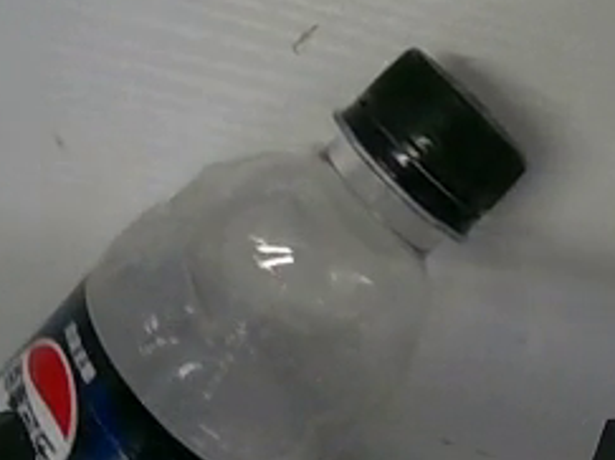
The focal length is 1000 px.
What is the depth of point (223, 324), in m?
0.18
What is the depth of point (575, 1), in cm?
17.6
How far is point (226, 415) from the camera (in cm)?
17.1
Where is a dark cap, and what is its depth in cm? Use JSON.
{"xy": [416, 122], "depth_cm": 16.5}
